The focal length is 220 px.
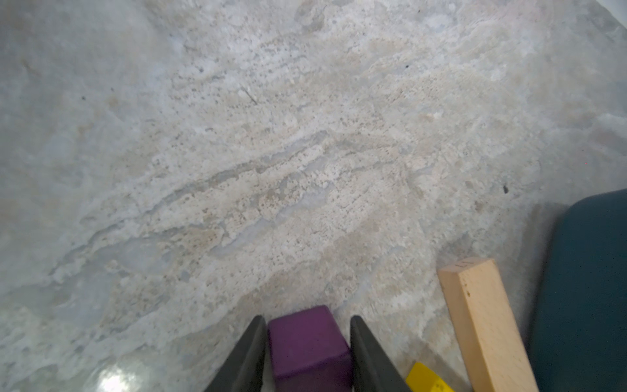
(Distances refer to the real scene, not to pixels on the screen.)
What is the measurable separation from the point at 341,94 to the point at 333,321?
0.110m

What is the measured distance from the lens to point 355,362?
8.2cm

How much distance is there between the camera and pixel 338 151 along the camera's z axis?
0.120m

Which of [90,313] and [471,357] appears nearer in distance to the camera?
[90,313]

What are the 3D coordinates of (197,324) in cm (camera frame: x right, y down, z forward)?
(-4.7, 5.0, 9.3)

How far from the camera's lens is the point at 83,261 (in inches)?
3.48

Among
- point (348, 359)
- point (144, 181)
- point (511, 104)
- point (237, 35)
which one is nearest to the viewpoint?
point (348, 359)

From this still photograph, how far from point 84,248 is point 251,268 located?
0.219 feet

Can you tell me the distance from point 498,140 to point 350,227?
0.395 ft

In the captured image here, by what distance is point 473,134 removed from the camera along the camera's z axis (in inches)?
5.61

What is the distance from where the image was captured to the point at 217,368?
0.301 ft

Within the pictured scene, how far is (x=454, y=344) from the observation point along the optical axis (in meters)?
0.115

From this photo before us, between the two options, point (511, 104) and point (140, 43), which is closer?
point (140, 43)

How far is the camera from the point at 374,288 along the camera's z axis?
0.111 metres

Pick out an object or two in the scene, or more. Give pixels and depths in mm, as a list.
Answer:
- small matte purple wooden cube (305,346): 80 mm

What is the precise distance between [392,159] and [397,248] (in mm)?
47

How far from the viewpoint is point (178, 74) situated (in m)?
0.109

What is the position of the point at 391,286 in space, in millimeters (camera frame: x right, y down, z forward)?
(42, 43, 113)
